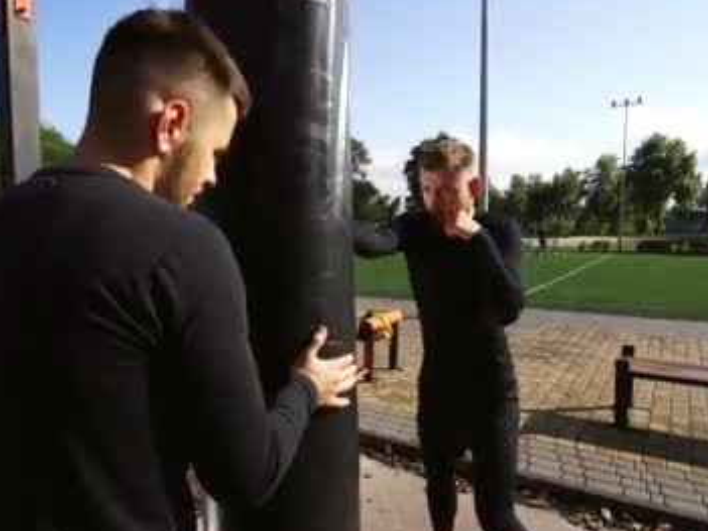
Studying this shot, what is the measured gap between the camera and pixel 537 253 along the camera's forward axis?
45.5 m

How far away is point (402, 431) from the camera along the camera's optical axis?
213 inches

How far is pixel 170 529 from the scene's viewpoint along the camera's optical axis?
3.52 ft

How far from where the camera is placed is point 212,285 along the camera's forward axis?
978mm

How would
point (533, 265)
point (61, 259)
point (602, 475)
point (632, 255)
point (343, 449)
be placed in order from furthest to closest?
point (632, 255) > point (533, 265) > point (602, 475) > point (343, 449) > point (61, 259)

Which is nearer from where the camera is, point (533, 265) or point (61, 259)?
point (61, 259)

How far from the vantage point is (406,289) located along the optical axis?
18404 millimetres

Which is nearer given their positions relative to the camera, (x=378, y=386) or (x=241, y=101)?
(x=241, y=101)

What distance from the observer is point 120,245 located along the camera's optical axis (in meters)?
0.92

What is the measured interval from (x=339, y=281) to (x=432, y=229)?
3.61ft

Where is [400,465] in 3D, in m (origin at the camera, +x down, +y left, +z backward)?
(1.49, -0.34, -4.83)

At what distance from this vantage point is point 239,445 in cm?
104

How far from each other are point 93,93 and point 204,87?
198mm

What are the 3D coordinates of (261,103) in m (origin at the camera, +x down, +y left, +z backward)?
(-0.41, 0.24, -1.62)

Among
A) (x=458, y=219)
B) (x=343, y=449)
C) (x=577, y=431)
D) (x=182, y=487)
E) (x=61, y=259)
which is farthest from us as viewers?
(x=577, y=431)

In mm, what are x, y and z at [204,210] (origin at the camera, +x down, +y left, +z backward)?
(-148, 406, -1709)

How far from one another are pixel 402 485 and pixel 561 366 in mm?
4613

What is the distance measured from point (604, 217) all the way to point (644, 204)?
444 cm

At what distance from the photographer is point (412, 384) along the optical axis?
24.0 ft

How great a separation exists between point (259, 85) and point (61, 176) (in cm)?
73

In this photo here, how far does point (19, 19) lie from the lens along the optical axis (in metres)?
4.89

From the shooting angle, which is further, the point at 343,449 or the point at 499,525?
the point at 499,525

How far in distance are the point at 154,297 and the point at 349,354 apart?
90 centimetres
